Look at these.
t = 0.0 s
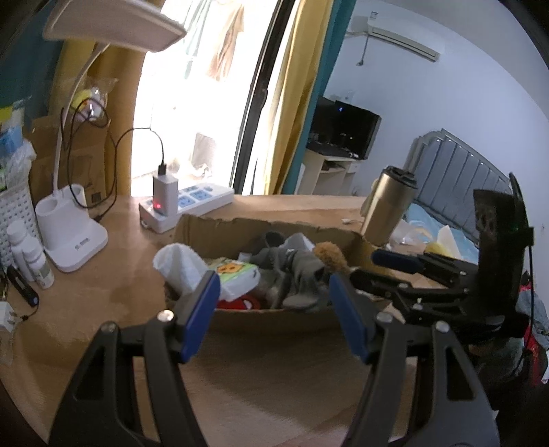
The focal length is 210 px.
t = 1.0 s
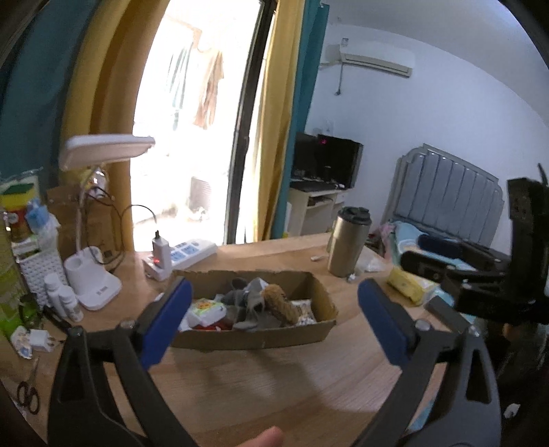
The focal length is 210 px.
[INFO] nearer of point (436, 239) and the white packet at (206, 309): point (436, 239)
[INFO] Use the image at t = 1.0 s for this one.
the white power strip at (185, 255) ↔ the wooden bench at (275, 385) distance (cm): 34
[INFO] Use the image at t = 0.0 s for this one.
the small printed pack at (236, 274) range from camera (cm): 20
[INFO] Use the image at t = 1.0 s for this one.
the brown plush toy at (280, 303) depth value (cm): 28
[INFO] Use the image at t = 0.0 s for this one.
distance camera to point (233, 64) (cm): 120
